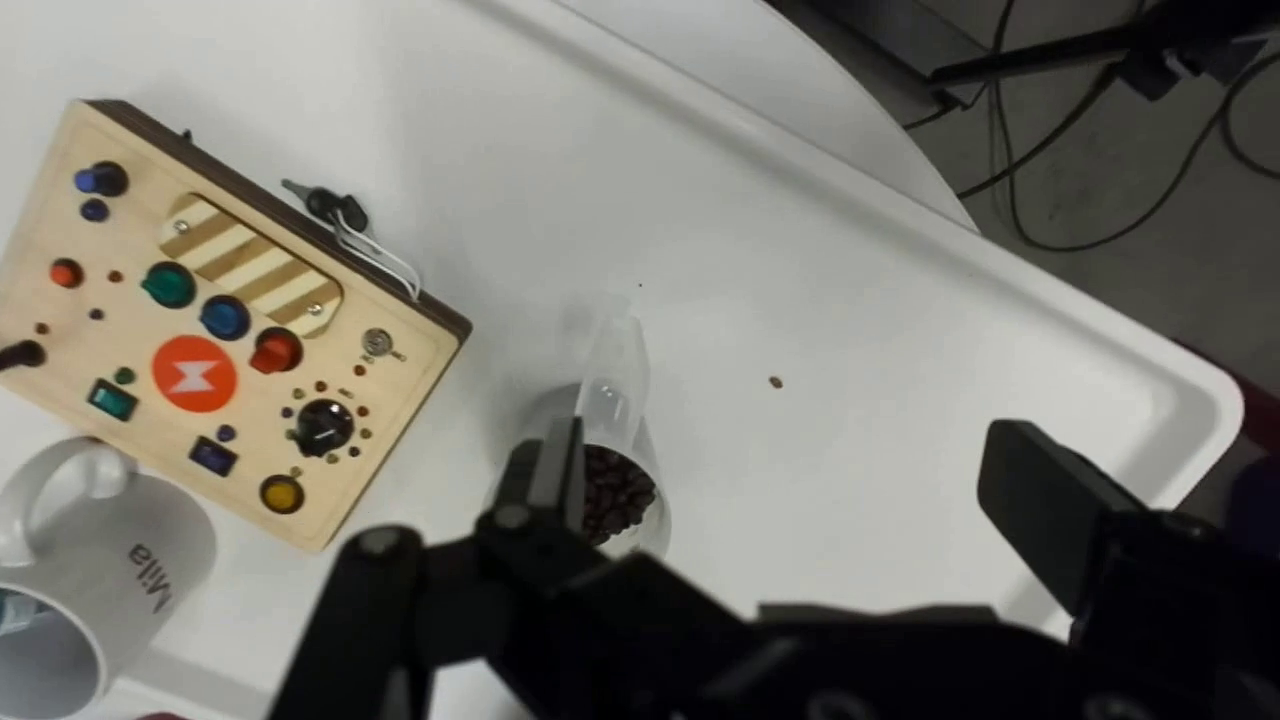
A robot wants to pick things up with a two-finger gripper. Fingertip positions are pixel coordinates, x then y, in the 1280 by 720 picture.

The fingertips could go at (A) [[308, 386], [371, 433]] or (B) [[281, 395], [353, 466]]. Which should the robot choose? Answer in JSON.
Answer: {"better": "B", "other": "slips"}

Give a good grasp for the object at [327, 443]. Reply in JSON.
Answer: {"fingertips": [[289, 405], [348, 456]]}

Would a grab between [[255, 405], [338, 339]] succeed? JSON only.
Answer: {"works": false, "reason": "slips"}

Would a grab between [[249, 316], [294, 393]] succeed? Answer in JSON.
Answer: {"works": true}

